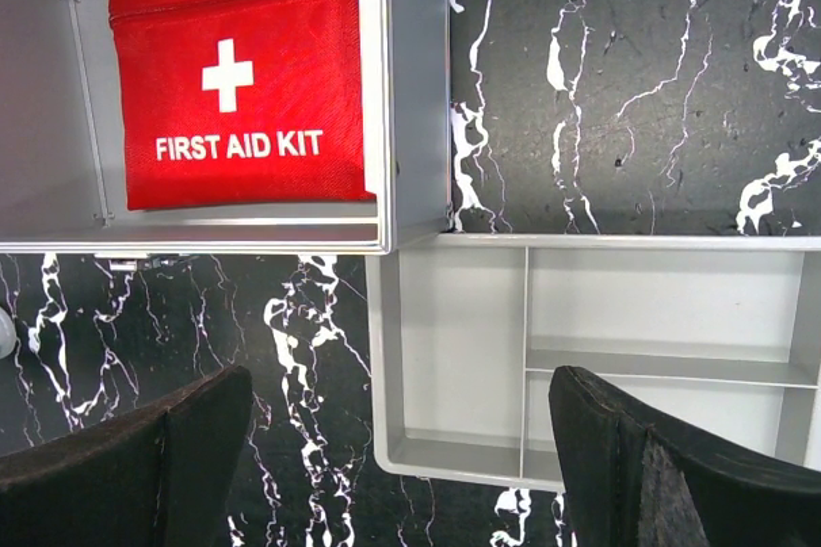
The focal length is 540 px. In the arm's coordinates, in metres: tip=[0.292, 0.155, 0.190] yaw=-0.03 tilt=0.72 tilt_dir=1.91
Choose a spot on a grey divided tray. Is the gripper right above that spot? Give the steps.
Grey divided tray: pixel (721, 331)
Going straight down, the gripper lands at: (496, 282)
Offset right in the image ≈ 0.125 m
Offset up in the image ≈ -0.020 m
Image right, in the arm's axes = (cos(yaw), sin(yaw)) = (cos(-0.03), sin(-0.03)) = (1.000, -0.030)
Image up, in the arm's axes = (-sin(yaw), cos(yaw)) = (0.030, 1.000)
Move = offset right × image right + offset up × image up = 0.125 × (1.000, -0.030) + (-0.020) × (0.030, 1.000) = (0.124, -0.024) m
New position = tip + move = (0.292, 0.155) + (0.124, -0.024) = (0.416, 0.131) m
Length of the move = √(0.124² + (-0.024)²) = 0.126 m
Lined up (within 0.02 m)? 0.126 ≥ 0.02, so no
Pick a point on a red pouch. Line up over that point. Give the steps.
Red pouch: pixel (243, 73)
Going straight down, the gripper lands at: (496, 282)
Offset right in the image ≈ -0.131 m
Offset up in the image ≈ 0.112 m
Image right, in the arm's axes = (cos(yaw), sin(yaw)) = (cos(-0.03), sin(-0.03)) = (1.000, -0.030)
Image up, in the arm's axes = (-sin(yaw), cos(yaw)) = (0.030, 1.000)
Move = offset right × image right + offset up × image up = -0.131 × (1.000, -0.030) + 0.112 × (0.030, 1.000) = (-0.128, 0.116) m
New position = tip + move = (0.292, 0.155) + (-0.128, 0.116) = (0.164, 0.271) m
Length of the move = √((-0.128)² + 0.116²) = 0.173 m
Lined up to begin with (within 0.02 m)? 0.173 ≥ 0.02, so no
